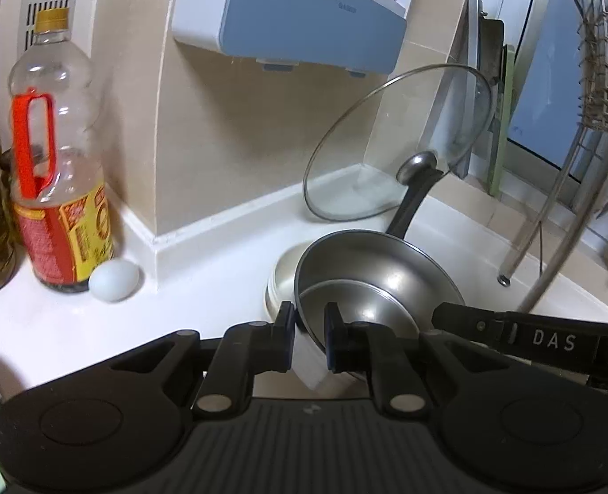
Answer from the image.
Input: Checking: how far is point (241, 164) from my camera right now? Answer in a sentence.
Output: From where the picture was taken, point (241, 164) is about 38.6 centimetres away.
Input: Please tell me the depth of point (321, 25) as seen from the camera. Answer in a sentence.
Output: The depth of point (321, 25) is 24.7 centimetres.
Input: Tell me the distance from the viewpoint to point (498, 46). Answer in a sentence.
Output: Seen from the camera, point (498, 46) lies at a depth of 43.7 centimetres.
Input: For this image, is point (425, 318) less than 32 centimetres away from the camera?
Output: yes
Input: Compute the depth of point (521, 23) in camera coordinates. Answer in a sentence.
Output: The camera sees point (521, 23) at a depth of 47.0 centimetres.
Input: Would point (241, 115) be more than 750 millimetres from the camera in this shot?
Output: no
